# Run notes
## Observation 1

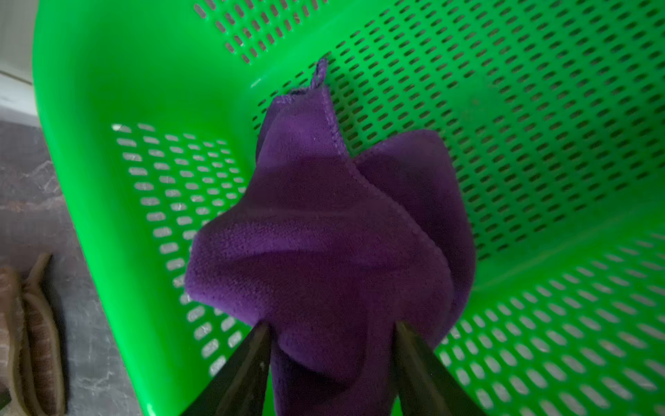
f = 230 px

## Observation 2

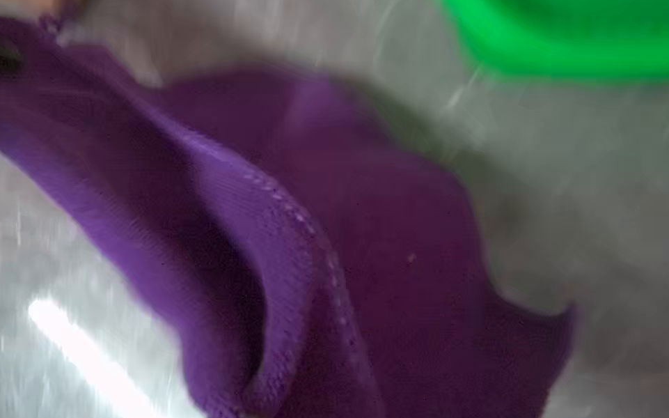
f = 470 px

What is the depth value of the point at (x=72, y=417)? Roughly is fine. ~269 mm.
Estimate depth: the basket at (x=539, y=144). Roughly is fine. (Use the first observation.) ~147 mm.
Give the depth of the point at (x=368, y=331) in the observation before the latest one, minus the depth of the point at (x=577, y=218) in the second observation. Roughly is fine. -222 mm.
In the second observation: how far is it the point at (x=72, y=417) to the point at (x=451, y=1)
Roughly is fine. ~302 mm.
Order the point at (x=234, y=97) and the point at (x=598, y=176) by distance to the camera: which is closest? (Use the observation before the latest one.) The point at (x=598, y=176).
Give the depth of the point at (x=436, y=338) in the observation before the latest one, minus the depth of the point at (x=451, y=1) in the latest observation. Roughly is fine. -120 mm.
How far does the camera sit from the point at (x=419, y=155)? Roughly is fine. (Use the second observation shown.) ~297 mm.
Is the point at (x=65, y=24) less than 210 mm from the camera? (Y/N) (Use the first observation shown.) Y.
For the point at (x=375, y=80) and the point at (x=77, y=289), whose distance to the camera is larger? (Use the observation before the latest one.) The point at (x=77, y=289).
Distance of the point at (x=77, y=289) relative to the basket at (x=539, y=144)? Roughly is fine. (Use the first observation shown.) ~391 mm.
